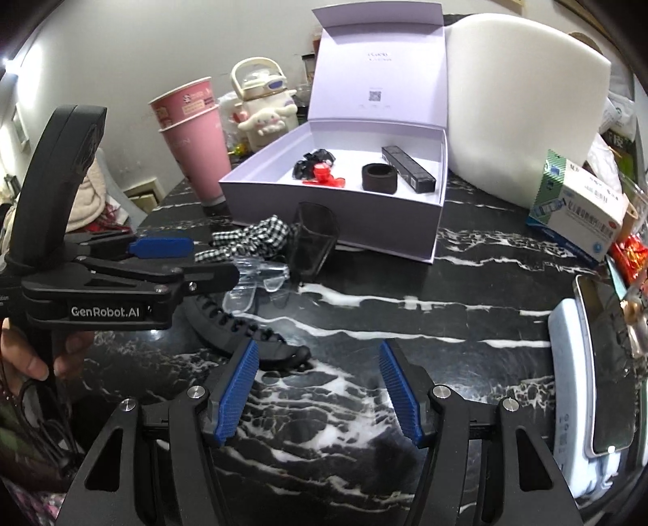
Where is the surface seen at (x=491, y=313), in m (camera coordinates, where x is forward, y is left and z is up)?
(0.159, -0.134, -0.029)

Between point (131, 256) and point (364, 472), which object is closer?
point (364, 472)

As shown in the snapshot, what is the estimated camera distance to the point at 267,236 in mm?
201

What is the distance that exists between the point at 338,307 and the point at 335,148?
0.309 metres

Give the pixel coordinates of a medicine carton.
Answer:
(579,211)

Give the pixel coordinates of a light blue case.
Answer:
(571, 389)

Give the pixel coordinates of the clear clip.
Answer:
[255, 279]

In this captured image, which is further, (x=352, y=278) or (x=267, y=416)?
(x=352, y=278)

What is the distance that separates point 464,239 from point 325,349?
0.170m

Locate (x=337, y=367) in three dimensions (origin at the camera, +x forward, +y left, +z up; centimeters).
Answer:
(15.5, -1.2, -6.0)

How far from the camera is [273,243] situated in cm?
20.2

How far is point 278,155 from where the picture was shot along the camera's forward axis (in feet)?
1.037

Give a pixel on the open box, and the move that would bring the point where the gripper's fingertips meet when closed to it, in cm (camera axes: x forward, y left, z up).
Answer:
(336, 206), offset (7.3, -1.4, 9.4)

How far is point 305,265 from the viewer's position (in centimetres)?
19.6

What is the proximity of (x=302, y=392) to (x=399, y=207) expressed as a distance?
0.148 m

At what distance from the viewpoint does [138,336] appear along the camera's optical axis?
0.191 metres

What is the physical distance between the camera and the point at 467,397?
0.125 m

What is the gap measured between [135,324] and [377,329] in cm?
14.8

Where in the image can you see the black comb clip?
[243,332]

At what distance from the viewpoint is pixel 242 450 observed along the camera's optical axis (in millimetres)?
123

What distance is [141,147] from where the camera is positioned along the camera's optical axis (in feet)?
2.259

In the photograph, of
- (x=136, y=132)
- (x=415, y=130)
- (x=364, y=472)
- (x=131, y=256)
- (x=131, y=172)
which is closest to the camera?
(x=364, y=472)
